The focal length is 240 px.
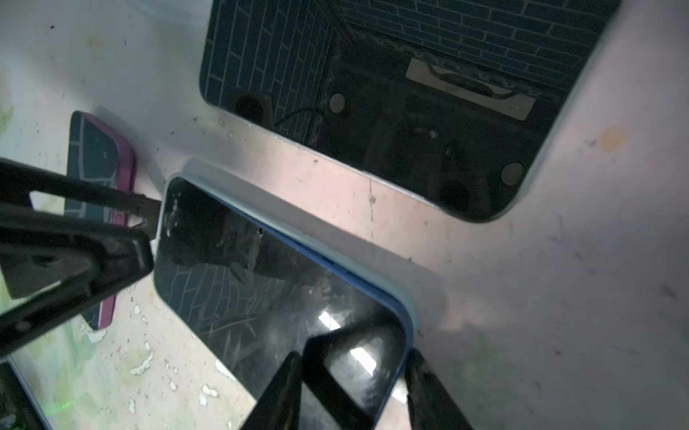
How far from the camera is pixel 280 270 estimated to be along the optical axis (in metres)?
0.105

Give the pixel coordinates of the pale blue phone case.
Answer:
(301, 240)

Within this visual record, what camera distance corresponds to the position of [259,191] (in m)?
0.122

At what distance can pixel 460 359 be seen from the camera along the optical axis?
8.9 centimetres

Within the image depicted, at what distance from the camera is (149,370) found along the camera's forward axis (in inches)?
6.93

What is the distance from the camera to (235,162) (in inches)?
5.00

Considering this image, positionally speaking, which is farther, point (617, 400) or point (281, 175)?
point (281, 175)

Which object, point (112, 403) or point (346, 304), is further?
point (112, 403)

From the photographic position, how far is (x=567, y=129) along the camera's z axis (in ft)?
0.238

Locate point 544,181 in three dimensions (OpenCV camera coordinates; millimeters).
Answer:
(61, -13, 76)

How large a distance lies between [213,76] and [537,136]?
0.445 feet

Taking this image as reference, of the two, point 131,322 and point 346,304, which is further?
point 131,322

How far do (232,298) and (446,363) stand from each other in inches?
3.87

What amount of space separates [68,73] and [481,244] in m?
0.313

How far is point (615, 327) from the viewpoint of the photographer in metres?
0.071

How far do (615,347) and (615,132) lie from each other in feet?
0.193

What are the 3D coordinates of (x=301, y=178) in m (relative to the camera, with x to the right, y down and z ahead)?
(-0.022, -0.020, 0.111)

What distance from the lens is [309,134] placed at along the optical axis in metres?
0.107
